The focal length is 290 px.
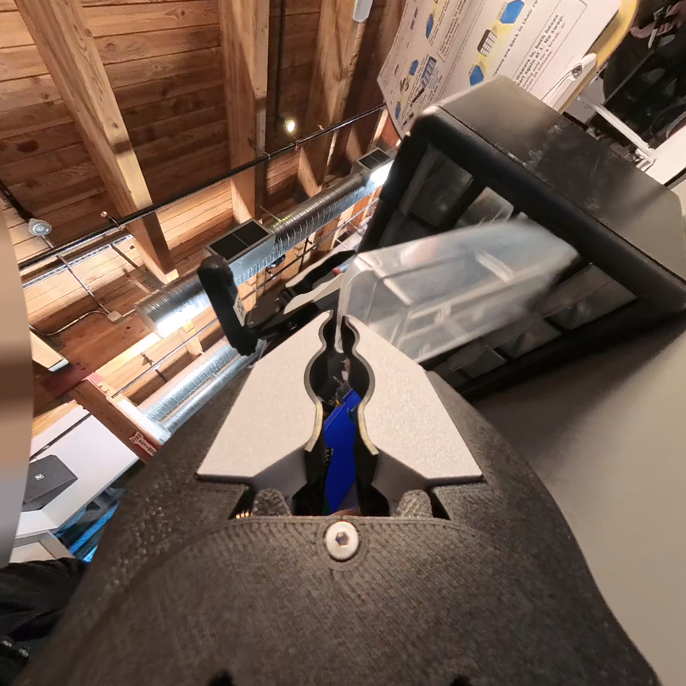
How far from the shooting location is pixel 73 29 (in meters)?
1.393

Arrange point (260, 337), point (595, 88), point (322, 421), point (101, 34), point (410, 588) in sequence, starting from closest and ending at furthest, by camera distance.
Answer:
point (410, 588), point (322, 421), point (260, 337), point (101, 34), point (595, 88)

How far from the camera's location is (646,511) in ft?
0.420

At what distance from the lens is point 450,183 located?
0.217 meters

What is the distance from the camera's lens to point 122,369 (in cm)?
397.9

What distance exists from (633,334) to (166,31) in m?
3.098

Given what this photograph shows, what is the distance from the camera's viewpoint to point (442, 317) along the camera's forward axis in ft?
0.539

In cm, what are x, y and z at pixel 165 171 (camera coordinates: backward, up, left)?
(-263.6, 156.9, 162.1)

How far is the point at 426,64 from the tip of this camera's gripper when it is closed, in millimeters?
637

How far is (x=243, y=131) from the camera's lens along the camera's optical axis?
2747 millimetres

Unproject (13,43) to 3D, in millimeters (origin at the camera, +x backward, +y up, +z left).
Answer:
(-1502, 1561, 1722)

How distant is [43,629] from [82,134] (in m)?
2.812

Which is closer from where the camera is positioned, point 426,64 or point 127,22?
point 426,64

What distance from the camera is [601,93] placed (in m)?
2.129

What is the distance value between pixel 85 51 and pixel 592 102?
228.8cm

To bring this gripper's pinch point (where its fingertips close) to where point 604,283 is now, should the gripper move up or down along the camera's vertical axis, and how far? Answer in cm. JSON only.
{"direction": "up", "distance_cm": 2.5}

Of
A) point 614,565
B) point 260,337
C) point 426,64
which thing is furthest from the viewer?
point 426,64

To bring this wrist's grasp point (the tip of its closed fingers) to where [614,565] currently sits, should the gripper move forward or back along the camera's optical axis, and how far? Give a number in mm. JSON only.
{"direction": "back", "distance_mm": 29}

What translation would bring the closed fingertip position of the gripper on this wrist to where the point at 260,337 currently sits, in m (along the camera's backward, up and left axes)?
(-0.187, -0.008, 0.096)

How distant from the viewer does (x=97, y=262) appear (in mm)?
2680

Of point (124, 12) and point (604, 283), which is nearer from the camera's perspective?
point (604, 283)

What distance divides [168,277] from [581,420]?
3.511 meters

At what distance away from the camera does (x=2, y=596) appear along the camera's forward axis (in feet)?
0.801

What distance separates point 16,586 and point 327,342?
1.266 feet

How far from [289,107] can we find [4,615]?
425.5 centimetres

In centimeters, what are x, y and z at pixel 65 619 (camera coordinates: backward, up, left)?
(-4.4, -4.3, 4.3)

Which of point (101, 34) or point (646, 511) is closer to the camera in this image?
point (646, 511)
